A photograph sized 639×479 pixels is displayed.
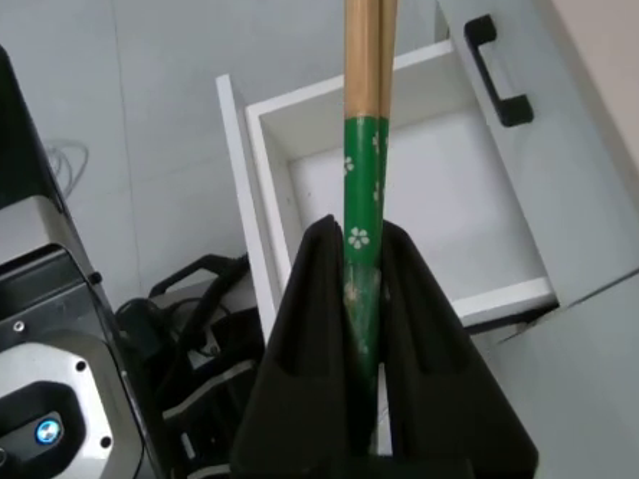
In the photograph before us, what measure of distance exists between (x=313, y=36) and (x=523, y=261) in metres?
0.84

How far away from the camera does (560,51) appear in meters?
0.25

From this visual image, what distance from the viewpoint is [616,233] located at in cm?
28.2

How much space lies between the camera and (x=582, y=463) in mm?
508

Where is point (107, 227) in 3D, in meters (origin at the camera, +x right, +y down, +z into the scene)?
(-0.544, -0.028, 1.217)

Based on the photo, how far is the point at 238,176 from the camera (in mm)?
541

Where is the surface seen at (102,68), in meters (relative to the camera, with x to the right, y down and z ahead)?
(-0.608, -0.481, 1.338)

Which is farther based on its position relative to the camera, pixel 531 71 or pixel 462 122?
pixel 462 122

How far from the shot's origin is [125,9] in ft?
4.48

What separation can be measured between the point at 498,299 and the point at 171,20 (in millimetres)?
1221

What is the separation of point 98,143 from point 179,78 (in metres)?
0.28

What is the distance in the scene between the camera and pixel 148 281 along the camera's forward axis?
45.30 inches

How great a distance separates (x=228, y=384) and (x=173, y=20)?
1015 mm

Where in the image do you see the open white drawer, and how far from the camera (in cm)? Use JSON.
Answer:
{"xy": [425, 174], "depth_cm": 66.5}

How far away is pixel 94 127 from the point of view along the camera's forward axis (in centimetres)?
130.0

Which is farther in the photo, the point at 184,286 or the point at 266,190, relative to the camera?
the point at 184,286

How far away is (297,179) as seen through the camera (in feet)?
2.33

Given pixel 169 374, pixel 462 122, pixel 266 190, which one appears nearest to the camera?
pixel 266 190
